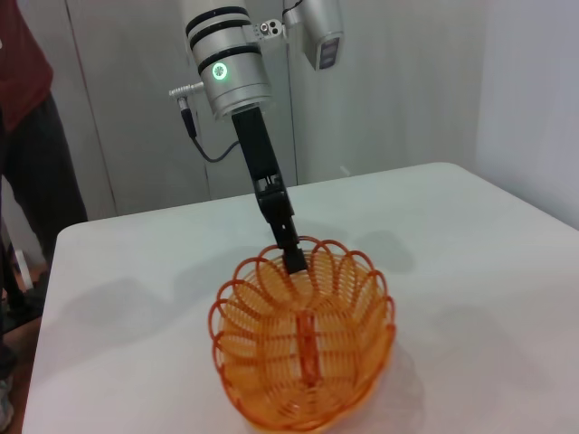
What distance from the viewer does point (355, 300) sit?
0.457m

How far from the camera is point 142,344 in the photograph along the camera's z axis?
1.643 feet

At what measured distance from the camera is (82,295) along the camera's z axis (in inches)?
22.85

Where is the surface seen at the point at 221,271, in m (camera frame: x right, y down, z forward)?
(-0.083, 0.059, 0.613)

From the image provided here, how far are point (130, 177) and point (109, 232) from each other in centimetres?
138.2

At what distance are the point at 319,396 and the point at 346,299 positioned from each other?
93 millimetres

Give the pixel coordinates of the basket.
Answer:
(304,336)

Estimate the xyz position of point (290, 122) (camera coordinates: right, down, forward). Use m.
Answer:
(-0.017, -0.353, 2.007)

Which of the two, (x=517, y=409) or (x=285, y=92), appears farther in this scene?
(x=285, y=92)

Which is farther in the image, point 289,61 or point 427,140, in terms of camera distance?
point 289,61

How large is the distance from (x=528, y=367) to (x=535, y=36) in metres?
0.443

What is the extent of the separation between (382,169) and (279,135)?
2.840 feet

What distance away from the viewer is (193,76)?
6.240 feet

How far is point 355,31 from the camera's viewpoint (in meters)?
1.236

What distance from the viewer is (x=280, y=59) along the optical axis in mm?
1901

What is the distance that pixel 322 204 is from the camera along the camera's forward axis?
30.17 inches

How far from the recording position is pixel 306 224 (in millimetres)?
711

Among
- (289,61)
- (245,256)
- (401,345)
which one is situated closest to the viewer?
(401,345)
